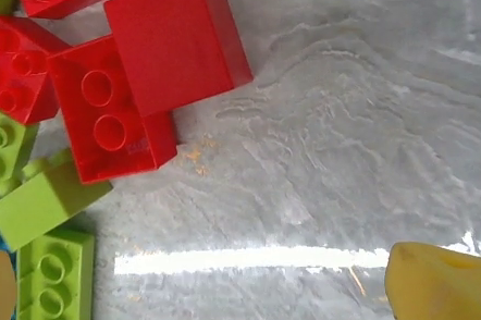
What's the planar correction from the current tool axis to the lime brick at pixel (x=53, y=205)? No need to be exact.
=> left 0.05 m / down 0.02 m
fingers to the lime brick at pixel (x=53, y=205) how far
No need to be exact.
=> roughly 0.07 m
